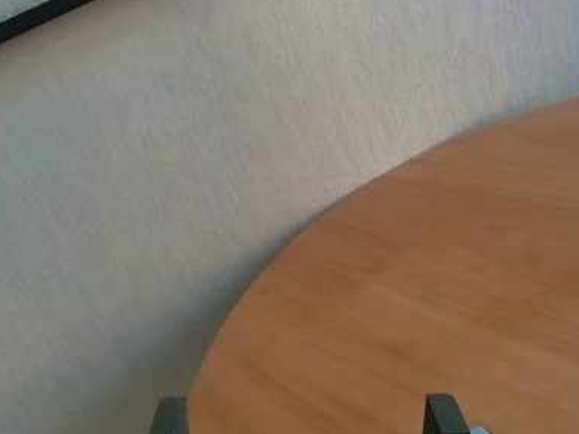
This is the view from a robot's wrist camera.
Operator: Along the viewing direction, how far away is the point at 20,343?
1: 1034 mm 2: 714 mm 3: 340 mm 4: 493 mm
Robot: 4: 493 mm
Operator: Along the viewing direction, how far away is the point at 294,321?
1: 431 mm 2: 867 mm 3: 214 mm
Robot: 1: 431 mm
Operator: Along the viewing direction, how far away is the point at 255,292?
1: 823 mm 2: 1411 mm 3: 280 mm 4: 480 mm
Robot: 4: 480 mm
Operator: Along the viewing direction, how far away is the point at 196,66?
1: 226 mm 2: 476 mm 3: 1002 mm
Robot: 2: 476 mm
